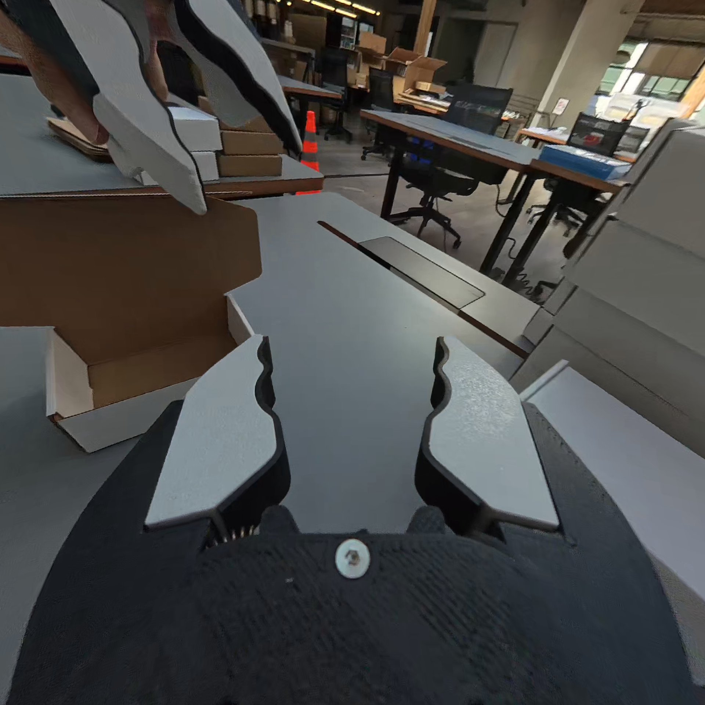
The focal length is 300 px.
Need depth of the point at (x=325, y=184) from the camera. (Unit: centimeters) Number only.

326.0

How far away from the viewer does the point at (x=177, y=17) sit, in centimeters? Number only.

15.4

In this picture, how far from the camera is the point at (x=246, y=110), in centimeters? Number only.

19.9

How far apart are the point at (x=246, y=110) and the point at (x=177, y=17) in real space, point to point, in centimeters? Number only.

5.1

